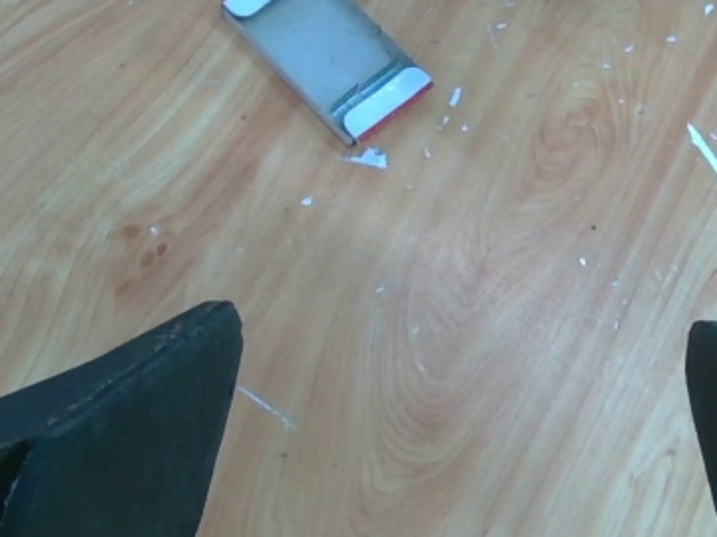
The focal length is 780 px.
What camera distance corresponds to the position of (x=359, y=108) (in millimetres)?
275

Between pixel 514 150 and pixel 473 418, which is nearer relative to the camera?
pixel 473 418

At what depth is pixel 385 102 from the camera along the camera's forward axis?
0.277m

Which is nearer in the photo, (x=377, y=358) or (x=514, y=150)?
(x=377, y=358)

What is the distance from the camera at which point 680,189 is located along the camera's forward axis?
293 mm

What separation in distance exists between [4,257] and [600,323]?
0.201 meters

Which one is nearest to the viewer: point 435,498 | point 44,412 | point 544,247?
point 44,412

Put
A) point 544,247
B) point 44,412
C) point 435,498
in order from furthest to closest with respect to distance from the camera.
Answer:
point 544,247 > point 435,498 > point 44,412

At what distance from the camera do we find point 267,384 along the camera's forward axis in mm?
260

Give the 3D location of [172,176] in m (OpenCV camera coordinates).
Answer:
(-0.062, -0.032, 0.273)

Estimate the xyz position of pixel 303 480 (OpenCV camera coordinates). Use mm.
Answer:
(-17, 67, 254)

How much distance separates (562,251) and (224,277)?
0.121m

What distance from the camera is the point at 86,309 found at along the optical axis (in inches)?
10.24

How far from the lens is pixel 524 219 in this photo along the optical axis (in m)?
0.283

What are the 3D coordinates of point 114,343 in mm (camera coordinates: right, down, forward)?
(-76, 23, 259)

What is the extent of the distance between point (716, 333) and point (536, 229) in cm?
15.7

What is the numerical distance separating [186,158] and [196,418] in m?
0.158

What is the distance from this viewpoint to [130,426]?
109mm

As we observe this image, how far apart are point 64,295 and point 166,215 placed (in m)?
0.040

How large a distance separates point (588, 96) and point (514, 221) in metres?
0.063

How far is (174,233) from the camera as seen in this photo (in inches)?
10.59

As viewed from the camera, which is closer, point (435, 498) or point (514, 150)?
point (435, 498)

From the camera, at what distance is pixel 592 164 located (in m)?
0.292
